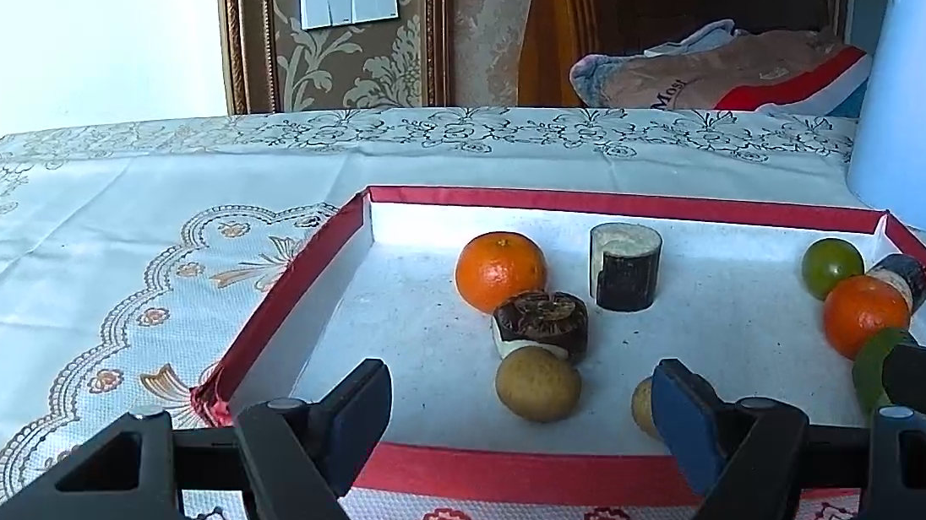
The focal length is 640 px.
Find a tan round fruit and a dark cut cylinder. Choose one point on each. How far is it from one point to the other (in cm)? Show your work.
Tan round fruit: pixel (538, 382), depth ≈ 22.4 cm
Dark cut cylinder: pixel (624, 267), depth ≈ 29.2 cm
Offset across the image ≈ 5.6 cm
Depth offset = 29.2 − 22.4 = 6.8 cm
Straight-line distance = √(offset across the image² + depth offset²) = √(5.6² + 6.8²) = 8.8 cm
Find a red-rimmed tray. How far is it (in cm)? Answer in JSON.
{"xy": [530, 473], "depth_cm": 18.2}
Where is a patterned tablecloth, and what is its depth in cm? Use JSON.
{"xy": [65, 267], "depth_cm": 32.0}
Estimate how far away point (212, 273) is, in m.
0.329
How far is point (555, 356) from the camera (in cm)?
23.5
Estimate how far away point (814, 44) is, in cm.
174.1
